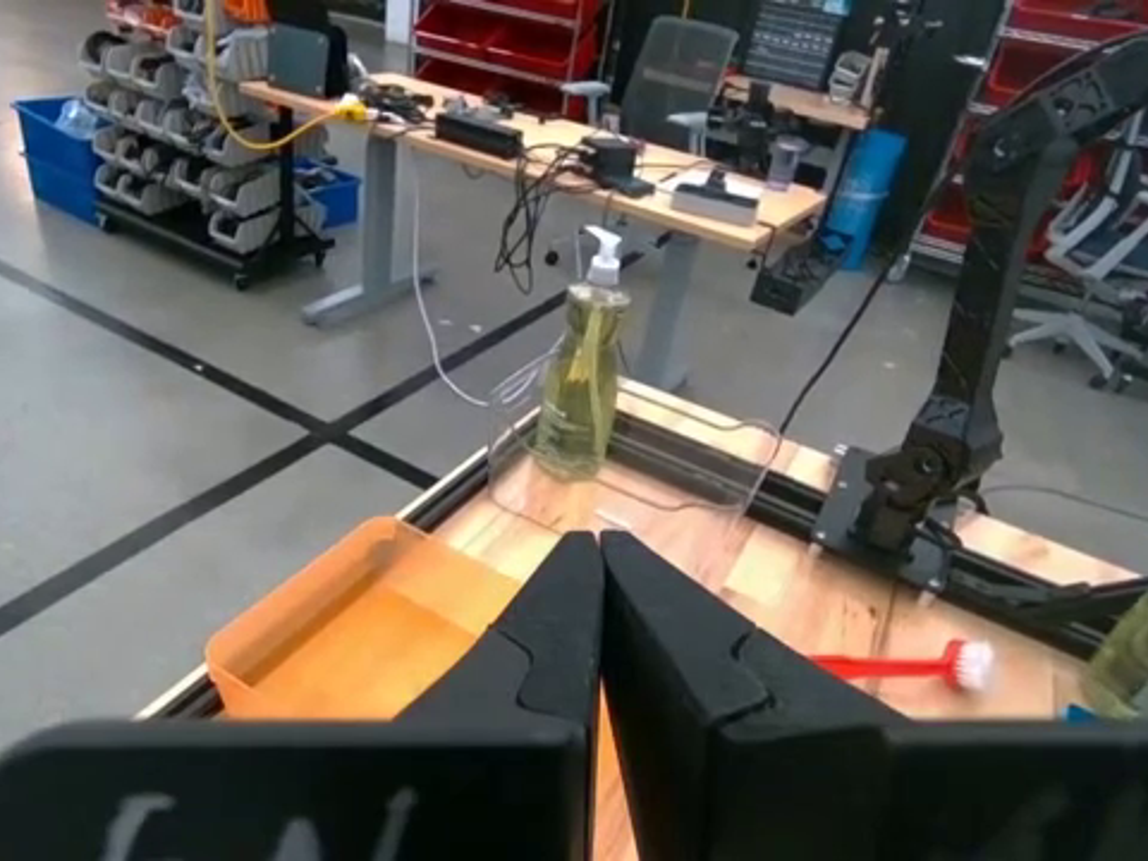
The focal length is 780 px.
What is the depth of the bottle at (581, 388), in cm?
74.3
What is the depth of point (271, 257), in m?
3.071
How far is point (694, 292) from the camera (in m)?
3.605
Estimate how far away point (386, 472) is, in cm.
217.1
